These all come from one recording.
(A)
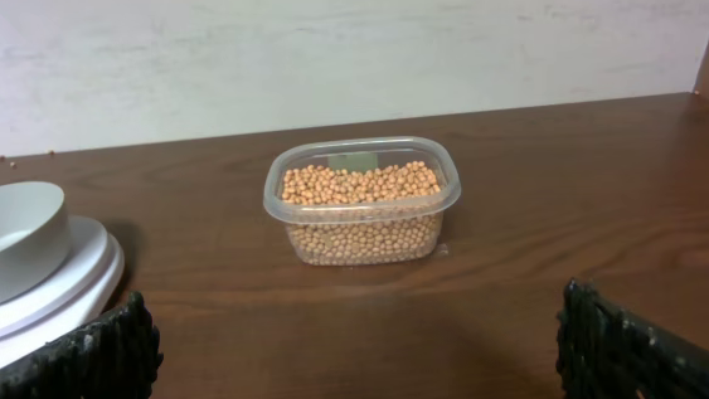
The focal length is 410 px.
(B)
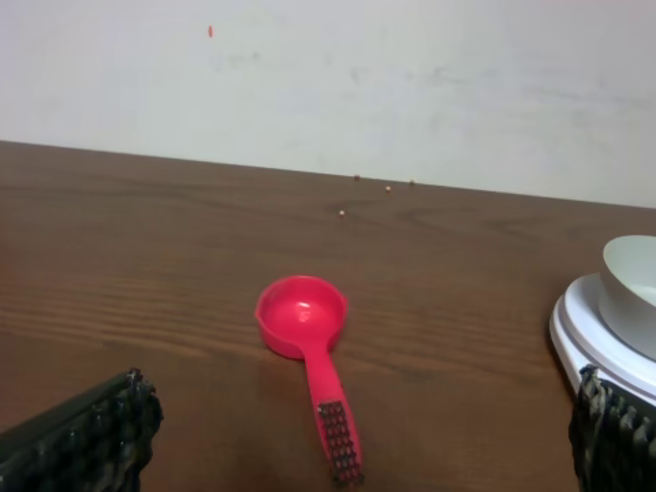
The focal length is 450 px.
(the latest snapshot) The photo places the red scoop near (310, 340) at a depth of 11.9 inches.
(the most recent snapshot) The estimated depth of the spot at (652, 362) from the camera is 11.1 inches.
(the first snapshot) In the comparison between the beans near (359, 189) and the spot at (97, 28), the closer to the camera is the beans near (359, 189).
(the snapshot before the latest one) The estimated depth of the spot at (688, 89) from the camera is 24.6 inches.
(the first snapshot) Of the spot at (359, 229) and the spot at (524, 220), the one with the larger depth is the spot at (524, 220).
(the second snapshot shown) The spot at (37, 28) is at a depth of 22.1 inches.
